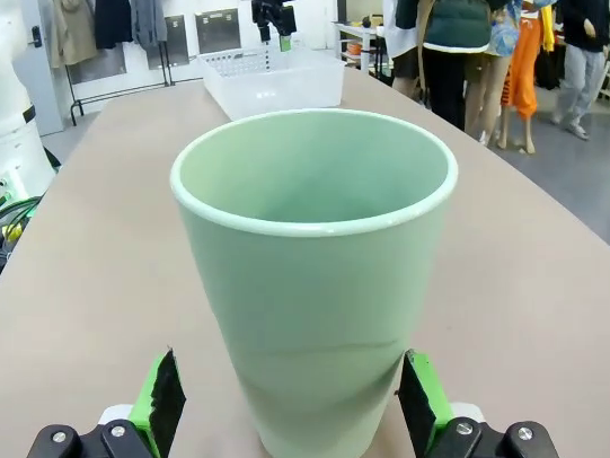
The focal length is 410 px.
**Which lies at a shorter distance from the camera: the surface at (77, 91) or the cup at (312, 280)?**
Comparing the surface at (77, 91) with the cup at (312, 280), the nearer to the camera is the cup at (312, 280).

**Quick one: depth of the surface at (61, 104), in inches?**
Seen from the camera, the surface at (61, 104) lies at a depth of 131.4 in.

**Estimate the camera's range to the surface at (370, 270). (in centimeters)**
From the viewpoint of this photo, the surface at (370, 270) is 9.3 cm away.

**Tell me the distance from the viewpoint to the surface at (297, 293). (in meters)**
The camera sees the surface at (297, 293) at a depth of 0.096 m.

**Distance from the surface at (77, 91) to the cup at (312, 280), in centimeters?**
The straight-line distance between the cup at (312, 280) and the surface at (77, 91) is 421.9 cm.

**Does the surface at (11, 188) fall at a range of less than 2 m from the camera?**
Yes

